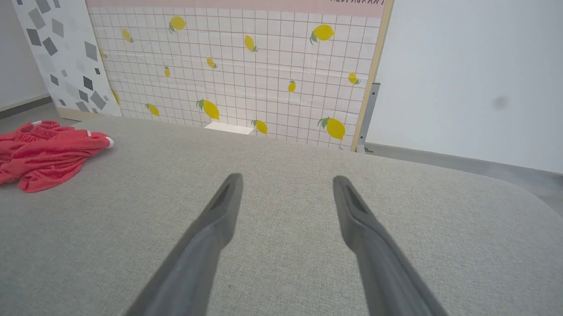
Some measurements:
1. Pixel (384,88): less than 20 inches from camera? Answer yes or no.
no
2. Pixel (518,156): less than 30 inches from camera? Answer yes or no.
no
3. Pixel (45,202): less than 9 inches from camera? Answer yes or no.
no
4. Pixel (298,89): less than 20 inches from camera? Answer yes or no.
no
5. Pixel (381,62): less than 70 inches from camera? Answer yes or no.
yes
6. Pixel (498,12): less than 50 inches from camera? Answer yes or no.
yes
